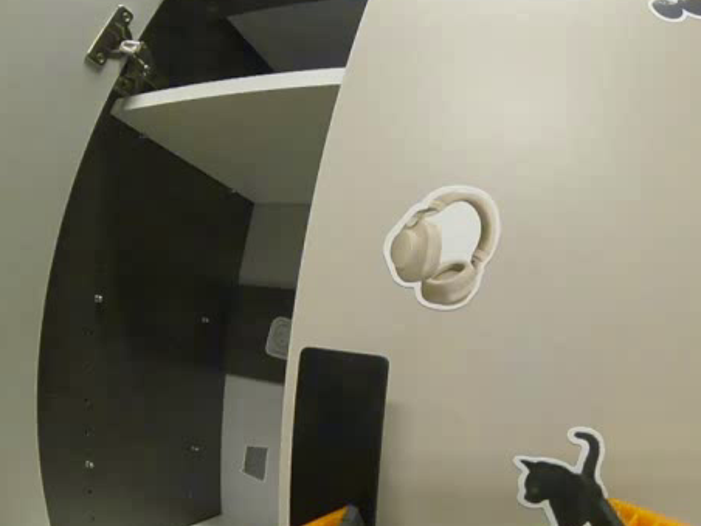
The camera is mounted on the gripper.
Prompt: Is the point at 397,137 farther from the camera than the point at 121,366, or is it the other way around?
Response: the point at 121,366

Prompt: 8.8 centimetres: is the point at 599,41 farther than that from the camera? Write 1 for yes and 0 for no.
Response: 1

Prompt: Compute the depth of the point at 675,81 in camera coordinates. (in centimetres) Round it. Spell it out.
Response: eighteen centimetres

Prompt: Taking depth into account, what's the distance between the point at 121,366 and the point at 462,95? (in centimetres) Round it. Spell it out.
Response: forty centimetres

